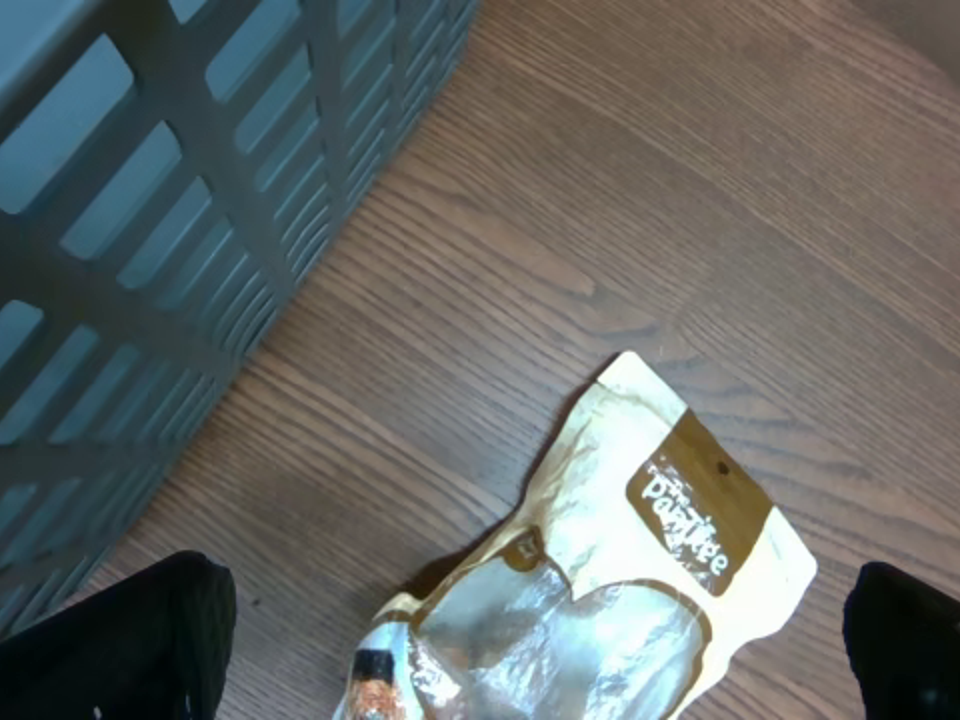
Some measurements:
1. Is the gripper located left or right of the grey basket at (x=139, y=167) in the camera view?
right
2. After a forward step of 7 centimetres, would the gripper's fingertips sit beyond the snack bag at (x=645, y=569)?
nope
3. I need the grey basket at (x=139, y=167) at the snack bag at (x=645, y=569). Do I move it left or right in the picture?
right
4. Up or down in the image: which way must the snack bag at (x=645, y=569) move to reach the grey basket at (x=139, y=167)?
up
